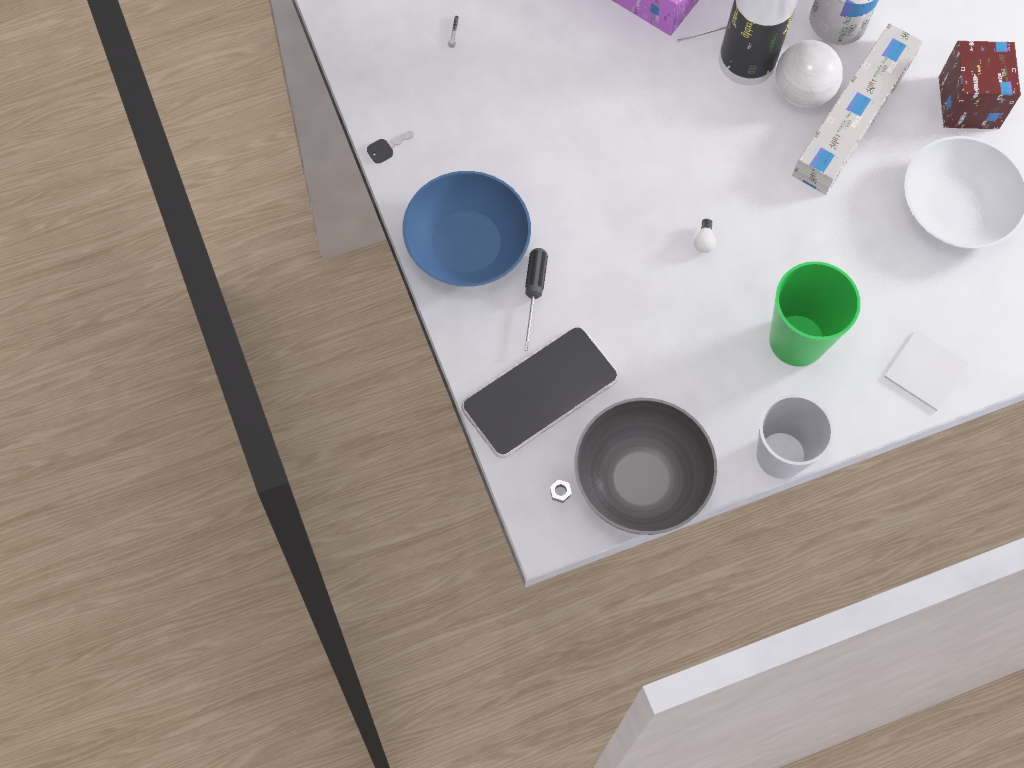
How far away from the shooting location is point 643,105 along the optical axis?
1760mm

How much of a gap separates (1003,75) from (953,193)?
0.134 meters

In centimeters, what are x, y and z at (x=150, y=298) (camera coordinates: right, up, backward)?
(-60.2, 14.2, -264.1)

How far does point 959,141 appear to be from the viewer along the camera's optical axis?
171.8 centimetres

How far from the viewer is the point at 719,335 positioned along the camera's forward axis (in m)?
1.665

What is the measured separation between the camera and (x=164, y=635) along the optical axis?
2444mm

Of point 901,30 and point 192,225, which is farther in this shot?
point 901,30

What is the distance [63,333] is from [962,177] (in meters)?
1.521

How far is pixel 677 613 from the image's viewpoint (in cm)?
247.8

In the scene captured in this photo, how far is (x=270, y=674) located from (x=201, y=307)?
1.487 meters

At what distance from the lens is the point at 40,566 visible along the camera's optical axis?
2.477 meters

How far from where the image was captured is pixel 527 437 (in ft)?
5.285

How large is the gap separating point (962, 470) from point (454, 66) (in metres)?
1.234

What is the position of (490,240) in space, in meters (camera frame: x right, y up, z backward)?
(-0.023, 0.153, -1.692)

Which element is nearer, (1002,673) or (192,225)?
(192,225)

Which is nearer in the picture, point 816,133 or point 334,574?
point 816,133

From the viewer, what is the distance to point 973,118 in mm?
1739

